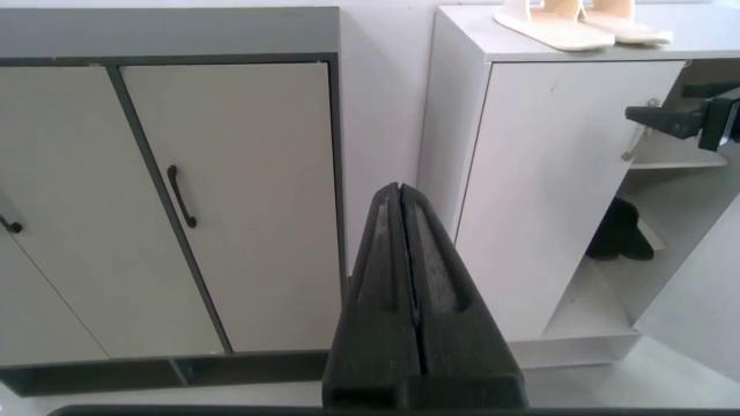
Point (258, 39) appears at a camera distance of 421mm.
Out of point (108, 251) and point (639, 81), the one further from the camera is point (108, 251).
Looking through the camera, point (538, 320) is about 746mm away.
